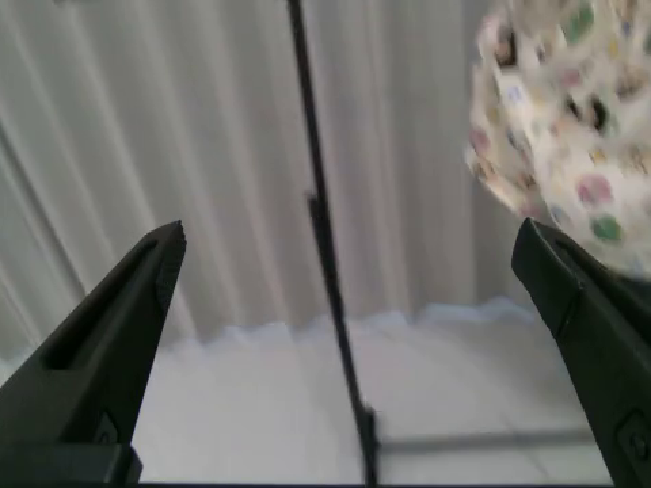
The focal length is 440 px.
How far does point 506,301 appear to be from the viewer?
1515 mm

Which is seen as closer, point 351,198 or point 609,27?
point 609,27

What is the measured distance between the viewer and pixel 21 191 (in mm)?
1340

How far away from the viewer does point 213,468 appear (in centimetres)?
111.8

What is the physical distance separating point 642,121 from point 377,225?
87.6 centimetres

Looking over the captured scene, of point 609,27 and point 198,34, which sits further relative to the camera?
point 198,34

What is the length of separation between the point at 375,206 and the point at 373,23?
20.58 inches

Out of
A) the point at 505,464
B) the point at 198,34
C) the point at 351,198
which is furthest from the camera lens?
the point at 351,198

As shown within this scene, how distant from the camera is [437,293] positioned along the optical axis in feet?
5.033

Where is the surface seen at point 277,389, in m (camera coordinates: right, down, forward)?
(-0.145, 0.445, 1.322)

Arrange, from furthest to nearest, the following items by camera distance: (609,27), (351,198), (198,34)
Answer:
(351,198)
(198,34)
(609,27)

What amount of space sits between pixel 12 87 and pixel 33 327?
817mm

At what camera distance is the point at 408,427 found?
1.148 meters

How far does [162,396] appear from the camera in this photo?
4.462 feet

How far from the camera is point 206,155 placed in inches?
51.99

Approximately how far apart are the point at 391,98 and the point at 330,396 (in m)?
0.876

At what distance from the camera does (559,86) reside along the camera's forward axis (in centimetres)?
68.7

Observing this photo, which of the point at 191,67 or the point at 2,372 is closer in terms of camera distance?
the point at 191,67

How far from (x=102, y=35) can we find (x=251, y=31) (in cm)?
40.2

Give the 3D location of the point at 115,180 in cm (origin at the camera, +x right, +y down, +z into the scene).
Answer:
(-64.8, -19.4, 133.8)

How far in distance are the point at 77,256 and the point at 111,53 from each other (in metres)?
0.664

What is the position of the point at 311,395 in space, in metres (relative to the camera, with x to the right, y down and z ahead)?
(-0.041, 0.449, 1.289)

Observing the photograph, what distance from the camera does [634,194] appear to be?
61.6 centimetres
